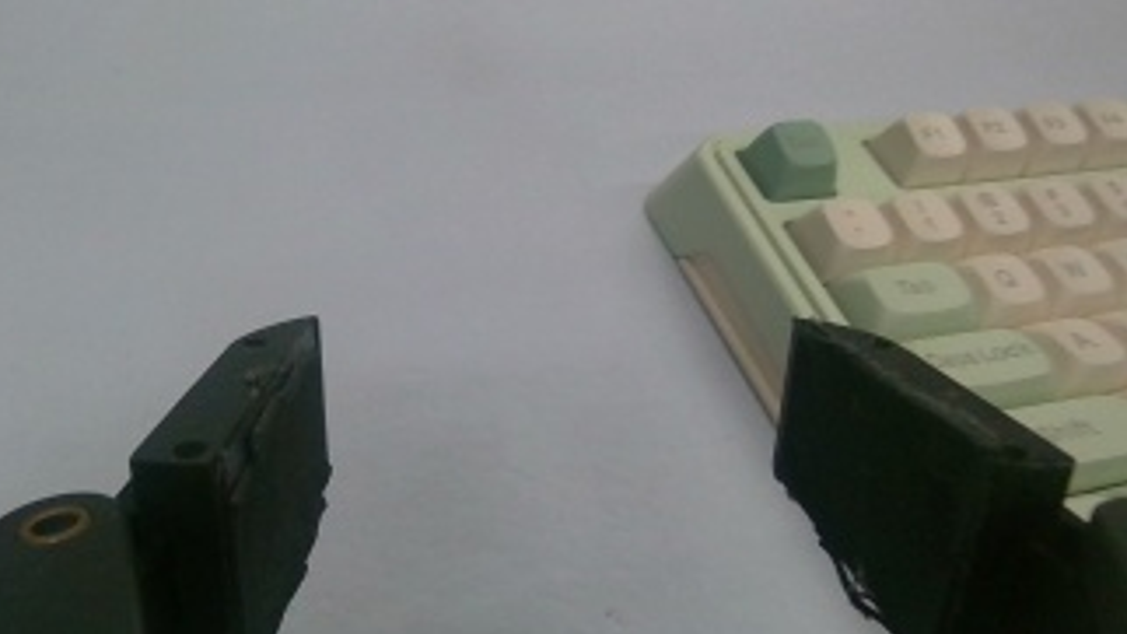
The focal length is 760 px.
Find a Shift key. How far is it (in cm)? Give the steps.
Pixel: (1100, 429)
Opposite edges: (1081, 399), (1099, 485)
Apparent size = √((1099 - 1081)² + (485 - 399)²) = 88 px
True size ≈ 1.7 cm
Distance = focal length × true size / apparent size = 760 × 1.7 / 88 = 14.7 cm
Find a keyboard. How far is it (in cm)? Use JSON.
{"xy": [992, 232], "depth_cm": 17.2}
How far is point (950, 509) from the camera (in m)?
0.07
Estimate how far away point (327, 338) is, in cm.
18.3
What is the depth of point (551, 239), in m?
0.21
